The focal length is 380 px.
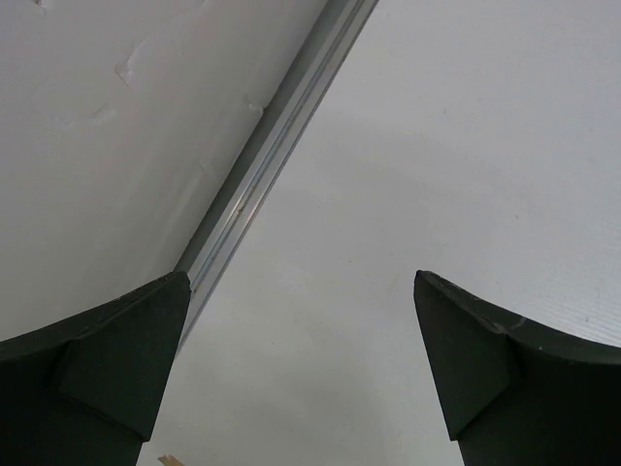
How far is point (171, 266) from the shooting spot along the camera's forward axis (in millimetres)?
366

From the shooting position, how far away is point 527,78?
0.280 metres

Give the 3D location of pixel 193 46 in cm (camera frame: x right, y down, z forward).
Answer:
(-9.4, -15.1, 29.7)

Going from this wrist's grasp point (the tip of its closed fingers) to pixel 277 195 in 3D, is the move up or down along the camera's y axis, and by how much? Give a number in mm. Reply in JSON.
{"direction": "up", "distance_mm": 51}

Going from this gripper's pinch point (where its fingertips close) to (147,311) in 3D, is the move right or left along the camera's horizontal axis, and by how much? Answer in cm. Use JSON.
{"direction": "left", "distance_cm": 4.5}

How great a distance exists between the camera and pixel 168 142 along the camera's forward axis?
1.019 ft

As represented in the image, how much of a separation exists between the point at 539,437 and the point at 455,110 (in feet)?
0.871

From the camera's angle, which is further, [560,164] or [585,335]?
[560,164]

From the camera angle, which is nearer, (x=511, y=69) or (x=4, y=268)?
(x=4, y=268)

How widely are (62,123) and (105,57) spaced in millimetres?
50

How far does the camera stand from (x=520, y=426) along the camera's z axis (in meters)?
0.073

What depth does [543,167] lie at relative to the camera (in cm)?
25.2

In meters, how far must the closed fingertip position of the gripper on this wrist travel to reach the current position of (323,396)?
0.126

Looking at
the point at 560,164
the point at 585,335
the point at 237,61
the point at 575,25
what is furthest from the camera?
the point at 237,61

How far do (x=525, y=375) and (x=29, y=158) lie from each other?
268 mm

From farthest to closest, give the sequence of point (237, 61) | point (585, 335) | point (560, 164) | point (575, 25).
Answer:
point (237, 61), point (575, 25), point (560, 164), point (585, 335)

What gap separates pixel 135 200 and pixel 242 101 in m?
0.143

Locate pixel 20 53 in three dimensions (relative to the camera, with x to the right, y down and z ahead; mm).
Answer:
(-156, -98, 201)

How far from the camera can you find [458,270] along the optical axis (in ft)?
0.807

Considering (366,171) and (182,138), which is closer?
(366,171)

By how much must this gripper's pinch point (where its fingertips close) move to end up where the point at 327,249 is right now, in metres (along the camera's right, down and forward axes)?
(0.016, -0.008, 0.128)

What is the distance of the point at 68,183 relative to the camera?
0.249 m

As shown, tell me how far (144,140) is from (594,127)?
32.1 centimetres

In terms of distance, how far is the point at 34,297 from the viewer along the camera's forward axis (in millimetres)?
256

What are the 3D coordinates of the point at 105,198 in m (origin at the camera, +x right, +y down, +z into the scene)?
(-0.153, -0.029, 0.278)

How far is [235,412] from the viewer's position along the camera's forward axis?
25.4 centimetres

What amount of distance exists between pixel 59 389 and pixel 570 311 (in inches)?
9.78
